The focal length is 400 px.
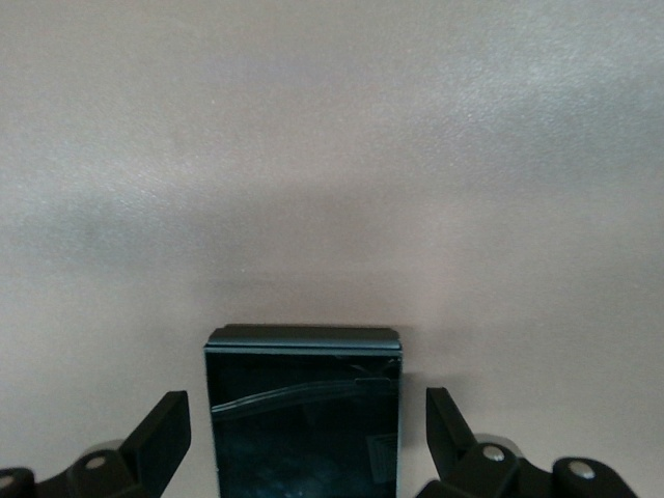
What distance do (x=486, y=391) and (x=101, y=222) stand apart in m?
0.16

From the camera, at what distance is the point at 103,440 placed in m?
0.17

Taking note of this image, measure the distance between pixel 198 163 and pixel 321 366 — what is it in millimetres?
84

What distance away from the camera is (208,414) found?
6.47 inches

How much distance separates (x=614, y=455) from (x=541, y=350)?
54 mm

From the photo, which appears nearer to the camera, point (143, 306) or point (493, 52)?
point (493, 52)

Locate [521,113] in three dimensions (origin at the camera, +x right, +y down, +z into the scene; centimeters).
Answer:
(6.2, -4.6, 13.3)

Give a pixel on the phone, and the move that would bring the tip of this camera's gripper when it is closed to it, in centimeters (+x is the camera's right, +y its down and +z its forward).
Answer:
(303, 416), offset (0.0, 0.0, -2.0)

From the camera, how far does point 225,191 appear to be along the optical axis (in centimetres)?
14.5

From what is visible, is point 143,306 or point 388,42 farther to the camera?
point 143,306

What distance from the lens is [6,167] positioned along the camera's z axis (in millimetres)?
148

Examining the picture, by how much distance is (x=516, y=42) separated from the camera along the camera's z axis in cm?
12.9

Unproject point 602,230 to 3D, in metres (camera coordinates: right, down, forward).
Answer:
(0.093, -0.007, 0.139)

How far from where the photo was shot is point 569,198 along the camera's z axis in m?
0.14

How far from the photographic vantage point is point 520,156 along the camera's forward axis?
136 millimetres

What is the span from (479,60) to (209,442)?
0.585 ft

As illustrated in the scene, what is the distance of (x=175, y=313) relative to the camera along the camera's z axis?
156 mm
